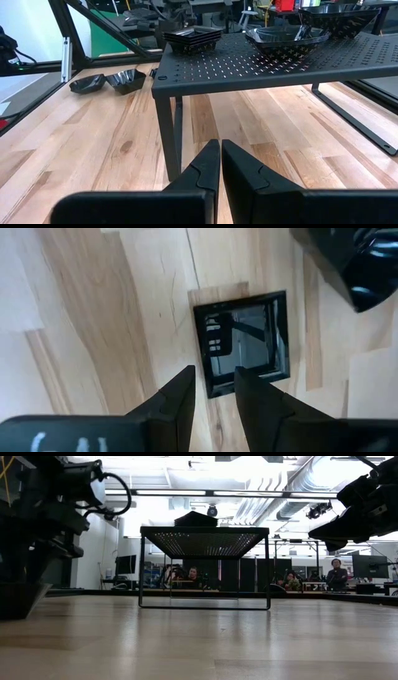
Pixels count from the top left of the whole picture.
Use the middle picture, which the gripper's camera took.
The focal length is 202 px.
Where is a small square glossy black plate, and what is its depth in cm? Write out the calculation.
Position in the image: (249, 340)
Edges: (200, 351), (288, 336)
Apparent size = sqrt((288 - 200)^2 + (351 - 336)^2) = 89 px
Physical size: about 7.0 cm
Depth = focal length * physical size / apparent size = 202 * 7.0 / 89 = 15.9 cm
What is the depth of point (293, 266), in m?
0.148
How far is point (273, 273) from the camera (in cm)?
14.6
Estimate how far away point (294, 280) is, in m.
0.151
